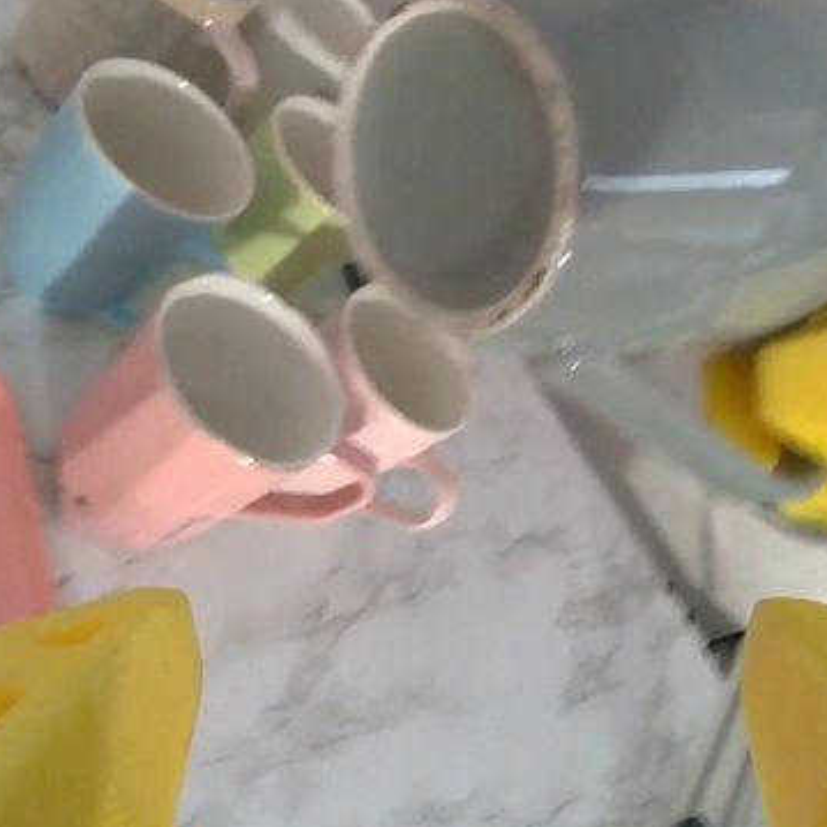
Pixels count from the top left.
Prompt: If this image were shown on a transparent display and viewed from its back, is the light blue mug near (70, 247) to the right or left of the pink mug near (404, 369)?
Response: Right.

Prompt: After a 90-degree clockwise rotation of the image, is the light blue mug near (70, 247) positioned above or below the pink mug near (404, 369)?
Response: Above.

